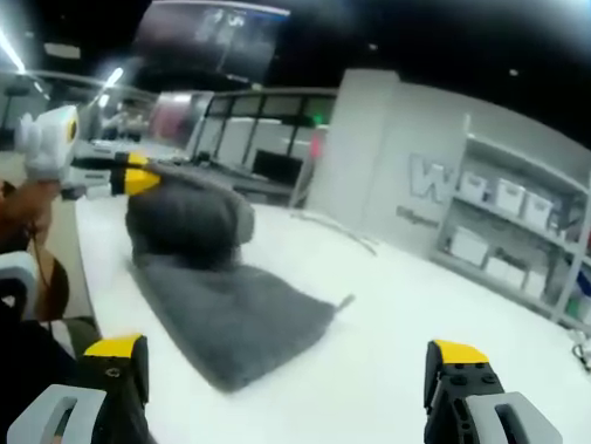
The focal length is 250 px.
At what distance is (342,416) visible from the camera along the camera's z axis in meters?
0.171

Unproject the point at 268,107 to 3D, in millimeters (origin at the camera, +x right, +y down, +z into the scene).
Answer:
(-466, -2097, 4196)

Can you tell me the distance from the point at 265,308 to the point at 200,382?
0.108 metres

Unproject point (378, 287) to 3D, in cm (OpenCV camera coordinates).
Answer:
(19.1, 14.8, 53.4)

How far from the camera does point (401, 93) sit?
2612mm

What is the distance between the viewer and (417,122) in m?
2.544

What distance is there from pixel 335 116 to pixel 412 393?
3112 millimetres

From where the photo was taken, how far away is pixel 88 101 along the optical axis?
348.3cm

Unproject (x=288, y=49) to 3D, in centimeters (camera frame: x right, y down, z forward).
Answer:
(-6.4, -256.2, 307.1)

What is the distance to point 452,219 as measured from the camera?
7.661ft

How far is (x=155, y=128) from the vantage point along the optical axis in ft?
2.746

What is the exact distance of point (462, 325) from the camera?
43.6 centimetres

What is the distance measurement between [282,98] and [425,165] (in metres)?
2.724

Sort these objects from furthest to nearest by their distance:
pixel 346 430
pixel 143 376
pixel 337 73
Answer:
pixel 337 73
pixel 346 430
pixel 143 376

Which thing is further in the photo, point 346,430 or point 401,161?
point 401,161

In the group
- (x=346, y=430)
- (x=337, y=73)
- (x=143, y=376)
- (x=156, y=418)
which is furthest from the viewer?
(x=337, y=73)

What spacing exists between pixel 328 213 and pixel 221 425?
2.889 m

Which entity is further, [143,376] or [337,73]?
[337,73]

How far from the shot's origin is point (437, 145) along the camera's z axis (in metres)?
2.438

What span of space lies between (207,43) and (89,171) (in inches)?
29.58

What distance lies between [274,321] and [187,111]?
80.7 centimetres

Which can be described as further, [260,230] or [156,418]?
[260,230]

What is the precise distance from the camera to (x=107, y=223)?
1.271 feet
